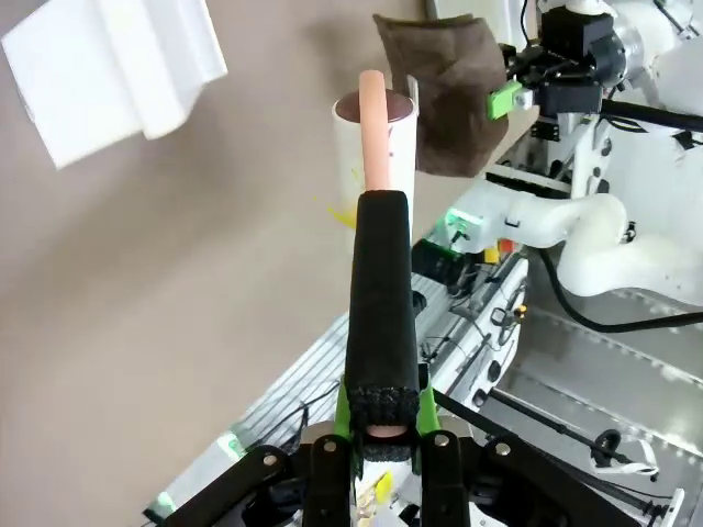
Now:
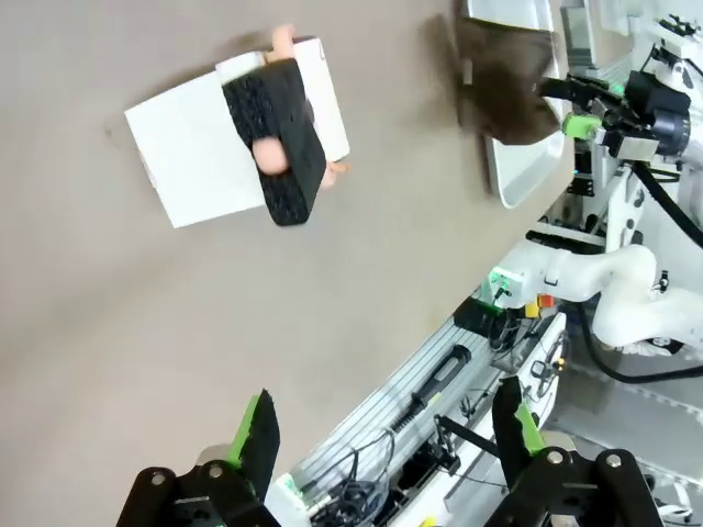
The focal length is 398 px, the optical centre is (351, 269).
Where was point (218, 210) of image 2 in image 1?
[98, 140]
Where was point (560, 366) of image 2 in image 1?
[522, 313]
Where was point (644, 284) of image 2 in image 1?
[611, 234]
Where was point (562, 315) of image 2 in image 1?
[524, 261]
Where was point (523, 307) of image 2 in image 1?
[482, 252]
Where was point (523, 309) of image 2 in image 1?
[482, 253]
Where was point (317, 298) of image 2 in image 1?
[236, 241]
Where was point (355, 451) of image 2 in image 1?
[304, 405]
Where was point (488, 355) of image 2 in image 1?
[446, 301]
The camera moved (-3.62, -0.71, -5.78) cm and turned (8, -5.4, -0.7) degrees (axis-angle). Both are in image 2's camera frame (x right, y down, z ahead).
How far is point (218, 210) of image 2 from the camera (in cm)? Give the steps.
In image 1: (98, 140)
Lens distortion: too large to triangulate
Estimated depth ≈ 28.4 cm
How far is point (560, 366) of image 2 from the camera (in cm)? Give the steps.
In image 1: (522, 313)
Lens distortion: too large to triangulate
Estimated depth ≈ 130.5 cm
